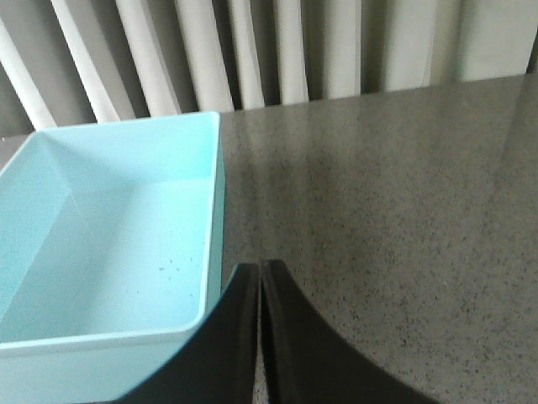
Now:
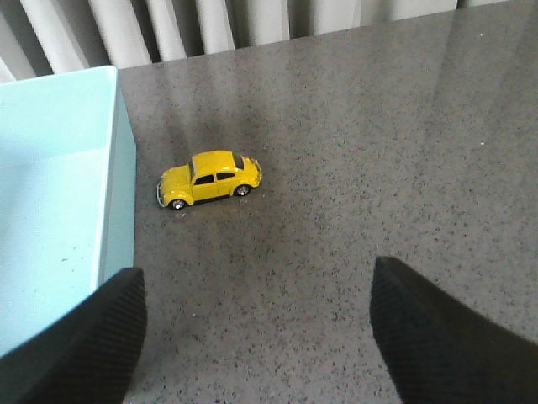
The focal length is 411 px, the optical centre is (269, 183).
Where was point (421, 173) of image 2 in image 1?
[490, 221]
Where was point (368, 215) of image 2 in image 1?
[437, 255]
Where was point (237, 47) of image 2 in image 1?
[311, 100]
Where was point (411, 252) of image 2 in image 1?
[480, 292]
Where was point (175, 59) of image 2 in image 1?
[255, 108]
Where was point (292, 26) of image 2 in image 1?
[363, 83]
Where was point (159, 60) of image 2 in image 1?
[240, 108]
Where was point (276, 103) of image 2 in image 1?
[348, 150]
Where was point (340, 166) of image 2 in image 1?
[408, 208]
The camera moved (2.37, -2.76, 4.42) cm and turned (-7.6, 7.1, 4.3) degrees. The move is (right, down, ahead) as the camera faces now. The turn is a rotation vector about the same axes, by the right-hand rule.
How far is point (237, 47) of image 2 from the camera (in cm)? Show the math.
Match in image 1: (311, 100)
Lens distortion: small
Corrected for the turn = (311, 100) rotated by (7.6, -7.1, -4.3) degrees = (252, 41)
Shift in x = 252 - 237 = 15 px
Pixels from centre = 252 - 269 = -17 px
Depth = (focal length × move right - pixels from centre × move ahead) / shift = (411 × 2.37 - (-17) × 4.42) / 15 = (974.07 - (-75.14)) / 15 = 1049.21 / 15 = 69.9 cm
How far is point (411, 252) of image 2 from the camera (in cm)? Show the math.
Match in image 1: (480, 292)
Lens distortion: small
Corrected for the turn = (480, 292) rotated by (7.6, -7.1, -4.3) degrees = (420, 218)
Shift in y = 218 - 252 = -34 px
Pixels from centre = 218 - 183 = 35 px
Depth = (focal length × move down - pixels from centre × move ahead) / shift = (411 × (-2.76) - 35 × 4.42) / (-34) = (-1134.36 - 154.7) / (-34) = -1289.06 / (-34) = 37.9 cm
